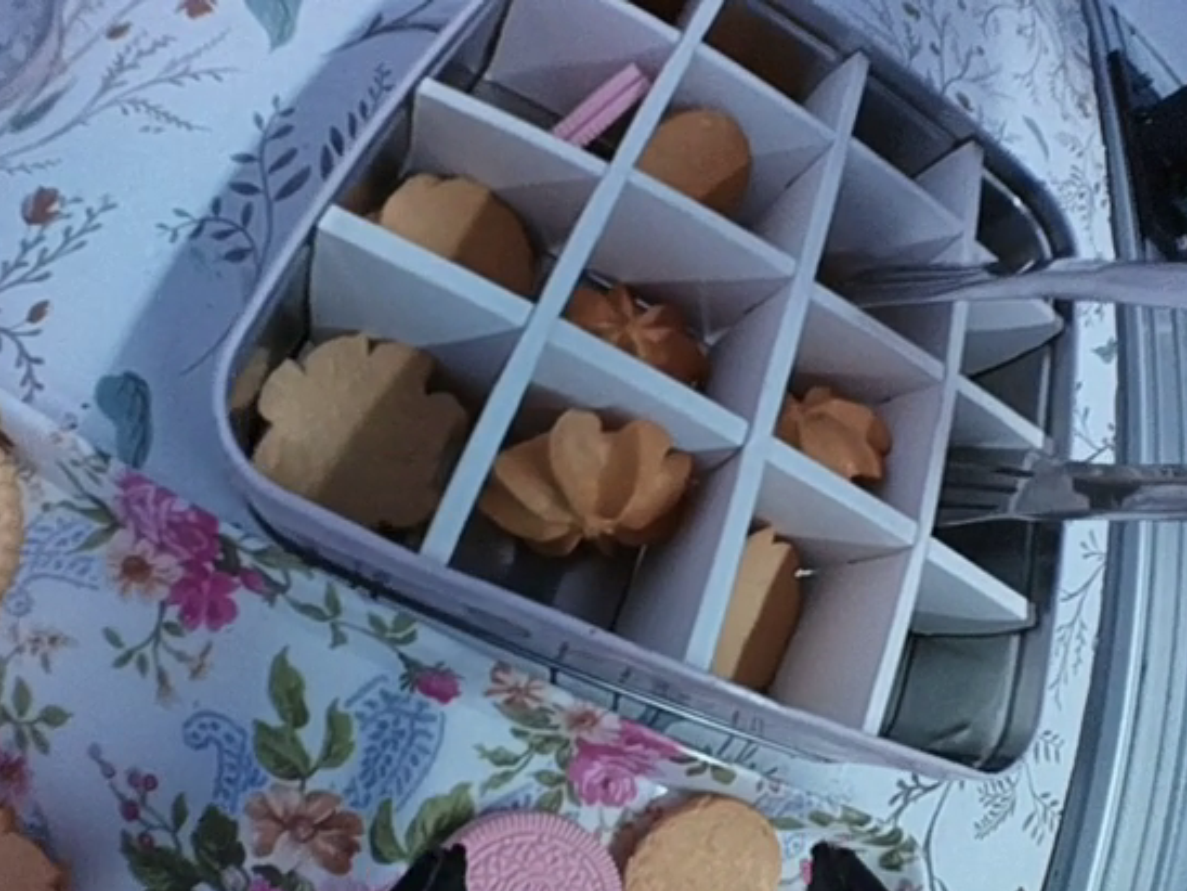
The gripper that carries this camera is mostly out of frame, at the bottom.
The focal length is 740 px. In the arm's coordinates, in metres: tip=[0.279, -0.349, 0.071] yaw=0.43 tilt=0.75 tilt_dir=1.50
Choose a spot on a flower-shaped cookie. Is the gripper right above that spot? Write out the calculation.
Flower-shaped cookie: at (572, 486)
Spot straight below the gripper: (526, 807)
Gap right in the picture ~ 0.000 m
Gap up in the picture ~ 0.063 m
Picture right, in the arm's axes = (cos(yaw), sin(yaw)) = (cos(0.43), sin(0.43)) = (0.909, 0.417)
Picture up, in the arm's axes = (-sin(yaw), cos(yaw)) = (-0.417, 0.909)
Move = gap right * picture right + gap up * picture up = 0.000 * (0.909, 0.417) + 0.063 * (-0.417, 0.909) = (-0.026, 0.057) m
Goal = tip + move = (0.279, -0.349) + (-0.026, 0.057) = (0.253, -0.292) m
Distance to move = sqrt((-0.026)**2 + 0.057**2) = 0.063 m
Lined up (within 0.02 m)? 0.063 >= 0.02, so no
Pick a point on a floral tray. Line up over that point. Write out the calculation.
Floral tray: at (237, 738)
Spot straight below the gripper: (526, 807)
Gap right in the picture ~ -0.060 m
Gap up in the picture ~ 0.013 m
Picture right, in the arm's axes = (cos(yaw), sin(yaw)) = (cos(0.43), sin(0.43)) = (0.909, 0.417)
Picture up, in the arm's axes = (-sin(yaw), cos(yaw)) = (-0.417, 0.909)
Move = gap right * picture right + gap up * picture up = -0.060 * (0.909, 0.417) + 0.013 * (-0.417, 0.909) = (-0.060, -0.013) m
Goal = tip + move = (0.279, -0.349) + (-0.060, -0.013) = (0.219, -0.362) m
Distance to move = sqrt((-0.060)**2 + (-0.013)**2) = 0.061 m
Lined up to begin with (within 0.02 m)? 0.061 >= 0.02, so no
